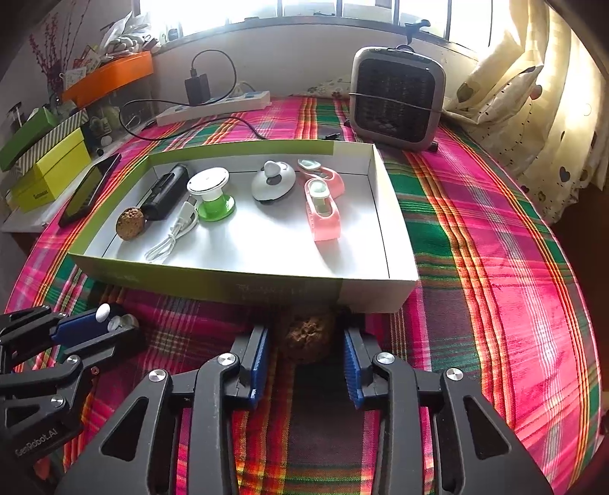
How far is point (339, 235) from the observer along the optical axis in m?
0.154

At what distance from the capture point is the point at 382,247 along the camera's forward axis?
157mm

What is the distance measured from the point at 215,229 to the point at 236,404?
0.135 meters

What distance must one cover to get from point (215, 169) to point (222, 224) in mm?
45

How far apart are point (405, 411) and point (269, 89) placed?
62.5 cm

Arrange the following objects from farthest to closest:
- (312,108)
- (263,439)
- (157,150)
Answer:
(312,108) > (157,150) > (263,439)

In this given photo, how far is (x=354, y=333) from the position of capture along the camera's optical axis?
95 millimetres

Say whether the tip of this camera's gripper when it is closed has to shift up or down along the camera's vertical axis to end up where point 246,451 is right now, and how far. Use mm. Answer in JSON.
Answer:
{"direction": "down", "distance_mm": 58}

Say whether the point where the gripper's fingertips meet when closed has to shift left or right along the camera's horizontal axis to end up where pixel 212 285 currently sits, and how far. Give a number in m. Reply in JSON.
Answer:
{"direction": "left", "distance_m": 0.047}

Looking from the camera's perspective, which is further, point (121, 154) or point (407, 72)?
point (121, 154)

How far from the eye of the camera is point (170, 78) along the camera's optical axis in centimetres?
43.5

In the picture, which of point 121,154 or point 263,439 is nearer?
point 263,439

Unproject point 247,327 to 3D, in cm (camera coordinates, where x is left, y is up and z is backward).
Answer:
(3.1, -4.0, -12.5)

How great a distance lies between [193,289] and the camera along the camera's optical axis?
0.120 metres

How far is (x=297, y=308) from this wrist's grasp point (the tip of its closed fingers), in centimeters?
2.1

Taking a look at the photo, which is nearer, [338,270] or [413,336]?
[413,336]

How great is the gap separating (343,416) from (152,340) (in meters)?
0.118

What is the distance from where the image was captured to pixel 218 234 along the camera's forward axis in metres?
0.168

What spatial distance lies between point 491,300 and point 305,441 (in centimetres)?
15.3

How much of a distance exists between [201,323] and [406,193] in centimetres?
20.3

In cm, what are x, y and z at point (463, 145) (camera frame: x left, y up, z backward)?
(-28.8, 19.6, -31.1)

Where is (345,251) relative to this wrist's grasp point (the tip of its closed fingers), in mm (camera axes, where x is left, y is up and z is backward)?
(-28, 39, -26)

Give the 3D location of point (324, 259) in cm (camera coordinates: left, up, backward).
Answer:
(-1.5, -0.2, -15.2)

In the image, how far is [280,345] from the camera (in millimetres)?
102

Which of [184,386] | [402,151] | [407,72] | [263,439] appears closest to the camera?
[184,386]

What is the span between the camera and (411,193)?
0.203 meters

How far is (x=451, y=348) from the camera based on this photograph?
0.364 ft
